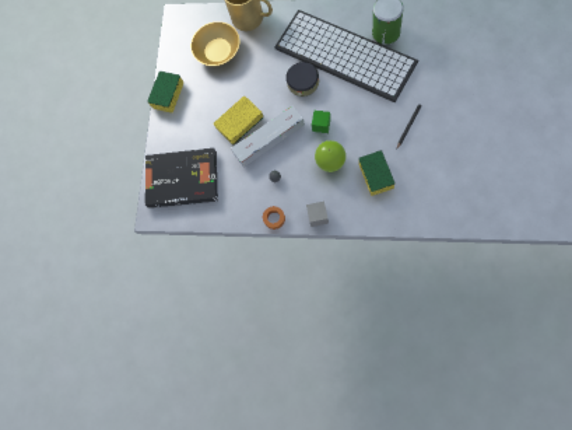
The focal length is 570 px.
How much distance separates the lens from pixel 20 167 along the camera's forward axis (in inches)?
102.26

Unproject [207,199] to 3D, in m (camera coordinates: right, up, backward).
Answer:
(-0.195, 0.039, -1.416)

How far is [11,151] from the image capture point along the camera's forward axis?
103.36 inches

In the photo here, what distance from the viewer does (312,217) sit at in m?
1.346

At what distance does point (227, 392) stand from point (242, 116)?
1209mm

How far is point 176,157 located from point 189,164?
4.0 centimetres

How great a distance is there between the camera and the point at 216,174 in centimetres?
144.0

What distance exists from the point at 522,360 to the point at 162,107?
5.184ft

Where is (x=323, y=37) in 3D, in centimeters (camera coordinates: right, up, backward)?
(10.0, 47.2, -150.8)

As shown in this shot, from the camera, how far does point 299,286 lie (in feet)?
7.521

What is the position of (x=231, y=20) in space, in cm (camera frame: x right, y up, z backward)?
(-15.0, 53.4, -155.7)

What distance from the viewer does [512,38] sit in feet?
4.792

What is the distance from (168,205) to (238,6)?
54.0 centimetres

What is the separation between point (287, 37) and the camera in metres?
1.522

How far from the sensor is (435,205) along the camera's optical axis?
53.71 inches

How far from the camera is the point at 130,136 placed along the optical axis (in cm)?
257.3

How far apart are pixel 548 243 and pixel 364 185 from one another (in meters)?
0.444
